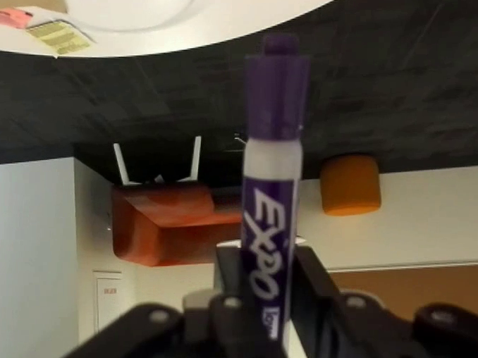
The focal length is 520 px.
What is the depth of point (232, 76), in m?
2.541
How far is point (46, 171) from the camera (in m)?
3.667
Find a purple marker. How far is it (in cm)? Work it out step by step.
Pixel: (275, 160)
Edge pixels: (242, 189), (297, 191)
Span in the image = √((297 - 242)² + (191 - 189)²) = 55 px
True span ≈ 1.6 cm
Distance from the camera = focal length · true span / span in the image = 520 · 1.6 / 55 = 15.1 cm
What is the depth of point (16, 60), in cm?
227.5
